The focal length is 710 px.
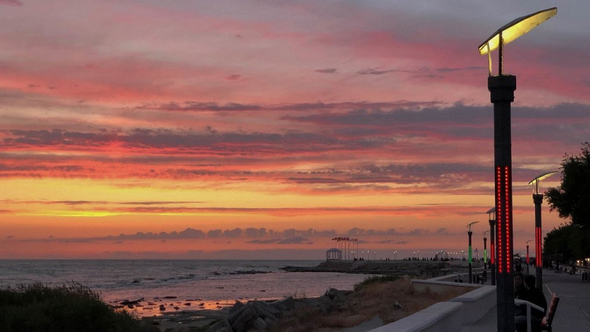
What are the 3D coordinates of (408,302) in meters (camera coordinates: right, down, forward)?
(5.03, 6.01, 31.55)

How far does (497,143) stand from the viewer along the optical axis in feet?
36.2

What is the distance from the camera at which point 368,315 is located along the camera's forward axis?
3112cm

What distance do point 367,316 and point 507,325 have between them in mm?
19966

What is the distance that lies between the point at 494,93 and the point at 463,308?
8618mm

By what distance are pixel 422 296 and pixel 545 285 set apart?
2213 centimetres

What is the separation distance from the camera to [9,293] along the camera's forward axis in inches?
945

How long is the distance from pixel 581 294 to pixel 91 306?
1144 inches

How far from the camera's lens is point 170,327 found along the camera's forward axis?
41156mm

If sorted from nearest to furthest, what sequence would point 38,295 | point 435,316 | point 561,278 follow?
point 435,316 → point 38,295 → point 561,278

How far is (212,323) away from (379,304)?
11.0 m

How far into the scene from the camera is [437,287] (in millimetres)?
34594

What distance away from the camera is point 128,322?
928 inches

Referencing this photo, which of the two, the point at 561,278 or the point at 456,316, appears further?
the point at 561,278

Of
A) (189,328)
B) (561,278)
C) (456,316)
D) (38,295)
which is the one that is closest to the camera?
(456,316)

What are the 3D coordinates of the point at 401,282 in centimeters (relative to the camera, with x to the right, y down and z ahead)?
(660, 724, 4425)

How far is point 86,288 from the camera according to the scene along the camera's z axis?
25.7m

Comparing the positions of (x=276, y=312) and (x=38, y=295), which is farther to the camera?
(x=276, y=312)

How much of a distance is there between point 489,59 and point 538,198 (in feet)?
59.1

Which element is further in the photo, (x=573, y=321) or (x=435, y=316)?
(x=573, y=321)

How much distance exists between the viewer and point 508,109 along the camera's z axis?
1120 centimetres

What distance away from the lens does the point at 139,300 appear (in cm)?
6700

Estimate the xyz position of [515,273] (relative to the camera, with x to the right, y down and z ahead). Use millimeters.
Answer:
(4711, 2288, 15242)
